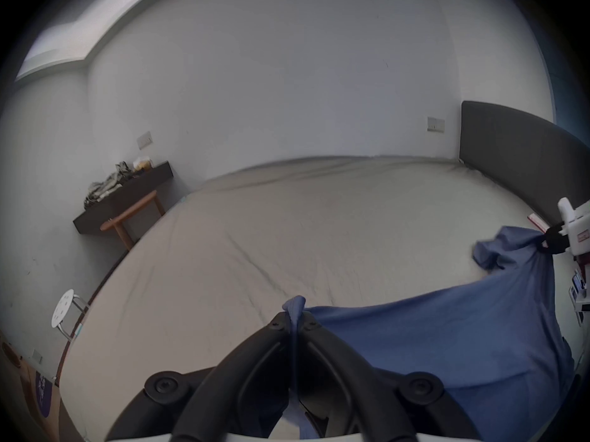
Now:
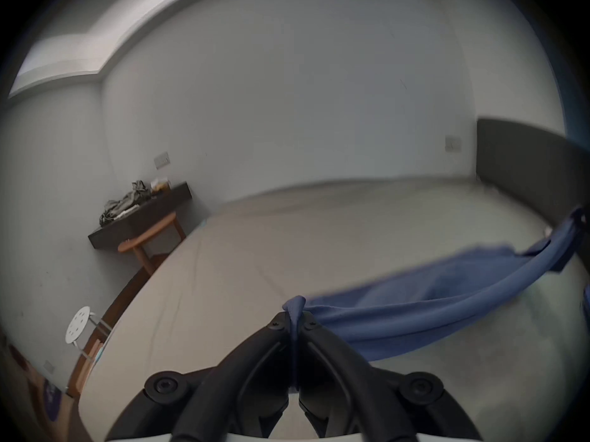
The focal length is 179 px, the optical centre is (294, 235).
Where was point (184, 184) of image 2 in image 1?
[166, 163]
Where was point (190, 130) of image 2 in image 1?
[172, 110]
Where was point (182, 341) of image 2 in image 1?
[151, 302]
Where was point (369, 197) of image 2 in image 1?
[345, 170]
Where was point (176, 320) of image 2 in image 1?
[149, 284]
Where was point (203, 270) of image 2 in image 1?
[177, 239]
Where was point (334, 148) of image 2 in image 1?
[313, 126]
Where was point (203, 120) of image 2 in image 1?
[185, 100]
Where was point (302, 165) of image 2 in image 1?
[281, 142]
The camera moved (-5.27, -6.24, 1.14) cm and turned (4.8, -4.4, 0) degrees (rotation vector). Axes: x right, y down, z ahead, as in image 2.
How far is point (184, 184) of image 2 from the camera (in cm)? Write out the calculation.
In image 1: (166, 163)
Lens distortion: too large to triangulate
Estimated depth: about 117.4 cm
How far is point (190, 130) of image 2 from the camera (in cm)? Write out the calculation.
In image 1: (172, 110)
Lens distortion: too large to triangulate
Estimated depth: about 98.0 cm
